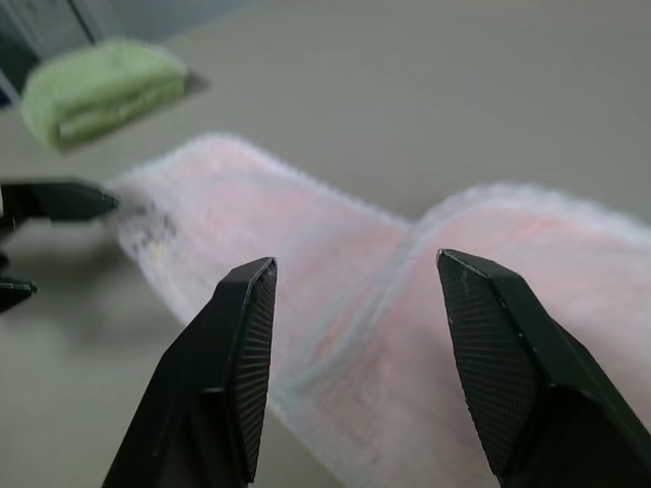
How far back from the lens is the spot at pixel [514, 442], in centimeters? ~6.4 cm
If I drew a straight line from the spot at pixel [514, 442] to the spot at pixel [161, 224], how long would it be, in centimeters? ~26.4 cm
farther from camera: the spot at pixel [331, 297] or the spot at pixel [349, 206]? The spot at pixel [349, 206]
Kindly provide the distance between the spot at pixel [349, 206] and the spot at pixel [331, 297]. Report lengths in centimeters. ~7.5 cm
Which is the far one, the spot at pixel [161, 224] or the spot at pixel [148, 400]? The spot at pixel [161, 224]
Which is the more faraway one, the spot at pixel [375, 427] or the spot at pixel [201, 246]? The spot at pixel [201, 246]
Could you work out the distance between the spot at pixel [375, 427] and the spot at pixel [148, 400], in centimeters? ~11.6 cm
